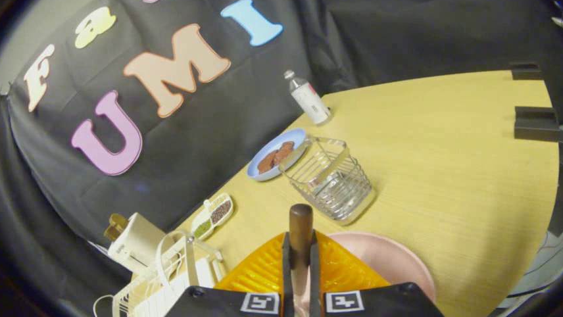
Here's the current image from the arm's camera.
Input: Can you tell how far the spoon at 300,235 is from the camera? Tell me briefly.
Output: The camera is 109 mm from the spoon at 300,235.
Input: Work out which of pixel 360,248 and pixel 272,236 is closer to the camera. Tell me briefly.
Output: Pretty sure it's pixel 360,248.
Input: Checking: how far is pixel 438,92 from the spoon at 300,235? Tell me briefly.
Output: The distance is about 513 mm.
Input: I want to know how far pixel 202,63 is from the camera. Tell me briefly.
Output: About 789 mm.
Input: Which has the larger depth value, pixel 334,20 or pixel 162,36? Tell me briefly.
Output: Pixel 334,20, by depth.
